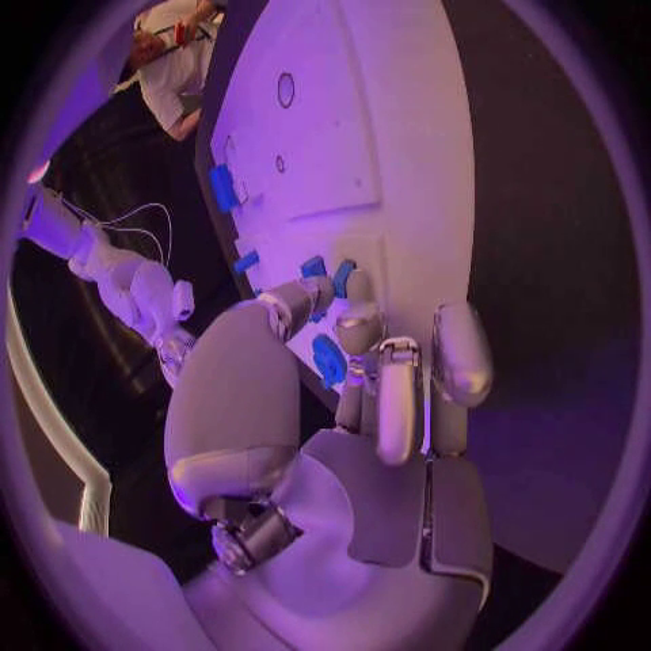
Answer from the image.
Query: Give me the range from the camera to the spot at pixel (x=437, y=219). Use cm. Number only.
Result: 7.3
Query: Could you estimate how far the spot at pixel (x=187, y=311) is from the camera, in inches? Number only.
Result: 10.6
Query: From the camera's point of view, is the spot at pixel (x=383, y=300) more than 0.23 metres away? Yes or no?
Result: No.
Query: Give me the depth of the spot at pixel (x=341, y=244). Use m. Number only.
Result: 0.123
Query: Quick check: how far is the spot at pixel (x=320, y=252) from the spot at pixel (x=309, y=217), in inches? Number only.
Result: 1.0
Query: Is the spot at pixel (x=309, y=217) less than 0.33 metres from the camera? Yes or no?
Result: Yes.
